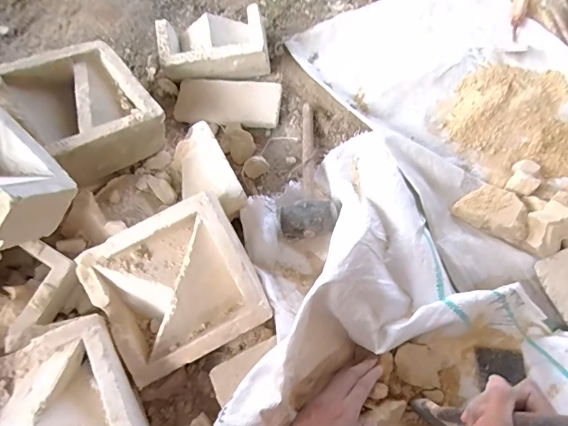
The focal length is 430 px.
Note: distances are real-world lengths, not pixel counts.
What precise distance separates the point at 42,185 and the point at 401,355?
538 millimetres

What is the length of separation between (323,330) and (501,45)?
74.3cm

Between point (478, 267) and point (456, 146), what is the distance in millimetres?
260

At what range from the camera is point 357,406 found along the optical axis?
533 millimetres

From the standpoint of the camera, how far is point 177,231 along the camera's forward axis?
646mm

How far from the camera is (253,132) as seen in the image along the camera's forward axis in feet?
2.782

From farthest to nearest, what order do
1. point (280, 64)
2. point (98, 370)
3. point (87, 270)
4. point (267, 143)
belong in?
point (280, 64) → point (267, 143) → point (87, 270) → point (98, 370)

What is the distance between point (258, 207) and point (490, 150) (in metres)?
0.462

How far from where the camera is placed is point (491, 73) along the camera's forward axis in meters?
0.864

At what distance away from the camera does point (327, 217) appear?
67.6 cm

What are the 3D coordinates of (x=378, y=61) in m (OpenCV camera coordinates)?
(0.200, -0.319, 0.888)

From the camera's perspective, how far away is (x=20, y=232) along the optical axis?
1.971ft

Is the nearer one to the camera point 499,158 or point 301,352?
point 301,352

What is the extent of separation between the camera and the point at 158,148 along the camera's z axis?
0.804 metres

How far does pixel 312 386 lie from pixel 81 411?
0.941 feet

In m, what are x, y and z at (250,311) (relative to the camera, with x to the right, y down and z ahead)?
(-0.044, 0.135, 0.592)

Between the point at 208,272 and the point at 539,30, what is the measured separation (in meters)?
0.868

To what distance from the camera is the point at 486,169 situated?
2.553ft

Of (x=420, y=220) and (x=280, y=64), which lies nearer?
(x=420, y=220)

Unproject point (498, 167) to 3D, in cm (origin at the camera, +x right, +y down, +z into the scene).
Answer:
(40.6, -8.5, 77.8)

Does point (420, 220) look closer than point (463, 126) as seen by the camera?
Yes

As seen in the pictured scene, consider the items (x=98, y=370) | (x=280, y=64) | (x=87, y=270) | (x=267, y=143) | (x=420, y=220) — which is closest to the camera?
(x=98, y=370)

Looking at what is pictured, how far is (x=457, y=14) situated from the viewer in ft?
3.068
